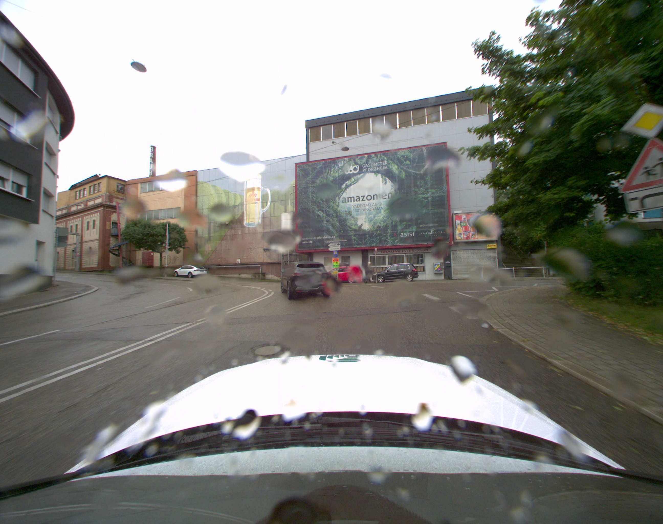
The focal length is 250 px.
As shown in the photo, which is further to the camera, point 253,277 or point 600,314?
point 253,277

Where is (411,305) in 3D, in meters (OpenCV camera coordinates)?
(2.47, 1.46, 8.13)

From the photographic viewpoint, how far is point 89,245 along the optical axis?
43415mm

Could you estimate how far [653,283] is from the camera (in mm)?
5372

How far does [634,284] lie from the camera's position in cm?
578

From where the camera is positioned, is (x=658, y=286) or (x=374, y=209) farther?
(x=374, y=209)

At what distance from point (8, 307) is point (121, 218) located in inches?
1711

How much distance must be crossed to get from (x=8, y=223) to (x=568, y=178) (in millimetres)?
22007

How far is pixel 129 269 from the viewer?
37.5 metres

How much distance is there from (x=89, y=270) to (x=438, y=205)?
185ft

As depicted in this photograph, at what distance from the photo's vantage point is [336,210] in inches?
1038

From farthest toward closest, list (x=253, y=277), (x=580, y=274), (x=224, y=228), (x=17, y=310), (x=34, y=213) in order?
(x=224, y=228) > (x=253, y=277) > (x=34, y=213) > (x=17, y=310) > (x=580, y=274)

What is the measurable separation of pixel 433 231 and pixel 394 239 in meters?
3.73

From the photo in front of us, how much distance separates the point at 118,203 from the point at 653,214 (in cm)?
6876

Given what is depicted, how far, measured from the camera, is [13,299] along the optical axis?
11632 mm

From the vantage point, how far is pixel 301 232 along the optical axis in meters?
27.3

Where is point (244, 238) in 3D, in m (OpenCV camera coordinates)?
(-14.37, -3.49, 38.92)

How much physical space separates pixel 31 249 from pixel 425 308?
2057cm

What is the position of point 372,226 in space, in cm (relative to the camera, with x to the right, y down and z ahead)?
(366, -345, 2536)

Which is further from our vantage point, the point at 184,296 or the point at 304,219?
the point at 304,219

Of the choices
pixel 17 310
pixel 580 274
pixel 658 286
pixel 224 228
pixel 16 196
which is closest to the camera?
pixel 658 286

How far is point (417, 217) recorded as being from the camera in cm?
2431

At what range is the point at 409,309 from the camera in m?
7.64
